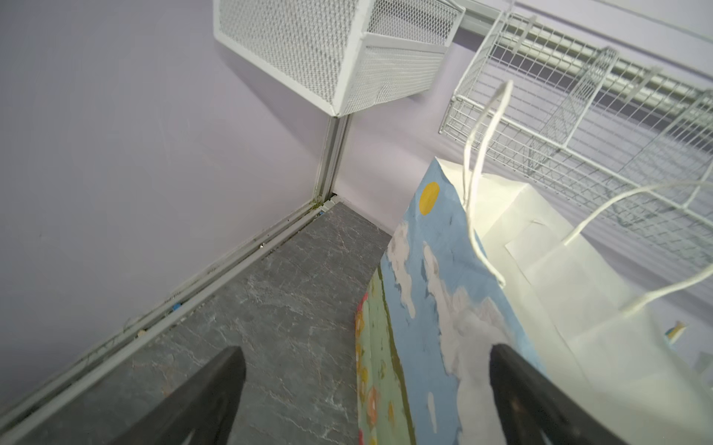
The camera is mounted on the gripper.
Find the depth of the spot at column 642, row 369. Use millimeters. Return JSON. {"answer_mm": 155}
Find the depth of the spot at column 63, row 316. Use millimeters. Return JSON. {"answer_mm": 268}
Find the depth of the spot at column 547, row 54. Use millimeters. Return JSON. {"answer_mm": 333}
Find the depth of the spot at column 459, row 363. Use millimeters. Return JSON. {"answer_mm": 154}
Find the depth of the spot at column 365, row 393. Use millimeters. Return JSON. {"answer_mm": 299}
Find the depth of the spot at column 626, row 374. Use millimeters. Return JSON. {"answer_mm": 161}
